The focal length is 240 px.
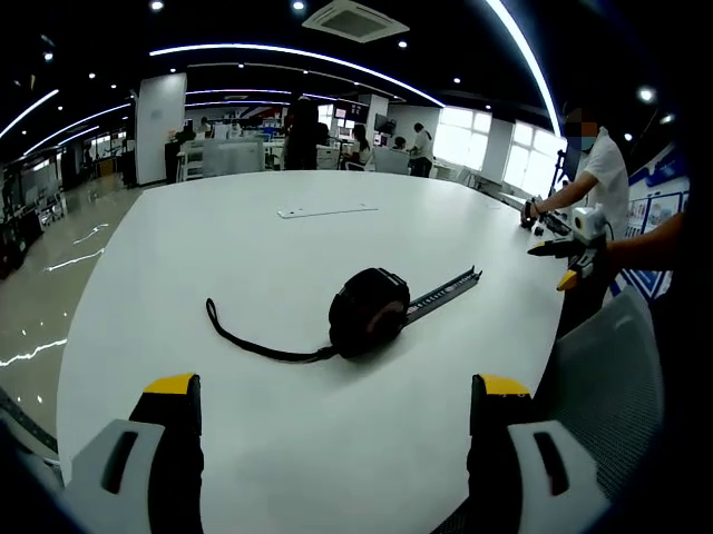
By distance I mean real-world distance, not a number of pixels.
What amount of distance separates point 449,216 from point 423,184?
655mm

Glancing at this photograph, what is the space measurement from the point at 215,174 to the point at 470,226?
154.9 cm

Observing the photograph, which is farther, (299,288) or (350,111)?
(350,111)

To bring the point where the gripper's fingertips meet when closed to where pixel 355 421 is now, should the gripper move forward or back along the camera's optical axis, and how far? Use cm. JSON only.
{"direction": "forward", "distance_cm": 5.8}

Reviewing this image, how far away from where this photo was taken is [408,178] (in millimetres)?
1421

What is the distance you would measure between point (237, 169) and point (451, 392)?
1.703 m

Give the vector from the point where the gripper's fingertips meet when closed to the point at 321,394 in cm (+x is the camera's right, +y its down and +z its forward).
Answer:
(-2.7, 5.3, 7.7)

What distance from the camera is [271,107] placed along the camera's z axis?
16.728 feet

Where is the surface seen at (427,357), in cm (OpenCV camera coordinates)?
(9.0, 9.7, 24.4)

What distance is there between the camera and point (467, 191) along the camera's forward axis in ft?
5.094

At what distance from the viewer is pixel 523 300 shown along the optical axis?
1.227 feet

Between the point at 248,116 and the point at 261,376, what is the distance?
275.54 inches

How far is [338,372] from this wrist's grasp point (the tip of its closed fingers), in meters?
0.109

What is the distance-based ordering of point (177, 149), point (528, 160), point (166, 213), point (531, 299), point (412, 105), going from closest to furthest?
point (531, 299) < point (166, 213) < point (177, 149) < point (528, 160) < point (412, 105)

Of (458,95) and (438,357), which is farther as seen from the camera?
(458,95)

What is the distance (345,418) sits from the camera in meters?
0.175

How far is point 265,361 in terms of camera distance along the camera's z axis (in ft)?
0.696

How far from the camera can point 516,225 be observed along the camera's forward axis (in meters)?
0.982

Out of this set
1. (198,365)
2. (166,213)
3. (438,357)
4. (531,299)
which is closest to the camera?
(198,365)

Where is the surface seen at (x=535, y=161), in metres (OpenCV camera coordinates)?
(4.485, -2.632, 3.803)

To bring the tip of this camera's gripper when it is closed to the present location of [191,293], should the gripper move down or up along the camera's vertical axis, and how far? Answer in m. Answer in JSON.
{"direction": "up", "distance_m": 0.030}

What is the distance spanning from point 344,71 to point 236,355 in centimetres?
638.8

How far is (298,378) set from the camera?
0.664 ft

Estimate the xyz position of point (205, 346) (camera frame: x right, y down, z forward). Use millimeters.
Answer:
(-151, 79, 208)

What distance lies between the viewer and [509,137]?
4.101 metres

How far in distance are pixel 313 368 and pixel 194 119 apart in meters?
7.182

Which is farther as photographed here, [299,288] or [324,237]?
[324,237]
